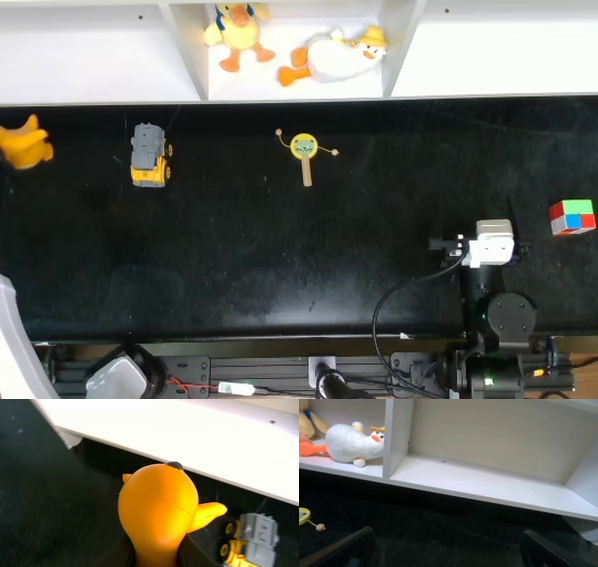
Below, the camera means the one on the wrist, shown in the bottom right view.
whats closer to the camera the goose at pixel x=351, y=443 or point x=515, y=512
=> The goose at pixel x=351, y=443.
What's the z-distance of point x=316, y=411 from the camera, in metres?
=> 0.389 m.
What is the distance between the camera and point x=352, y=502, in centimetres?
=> 35.9 cm.
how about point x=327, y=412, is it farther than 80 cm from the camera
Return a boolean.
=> False
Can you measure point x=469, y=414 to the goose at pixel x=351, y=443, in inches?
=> 11.7 in.
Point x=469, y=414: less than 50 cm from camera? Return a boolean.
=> True
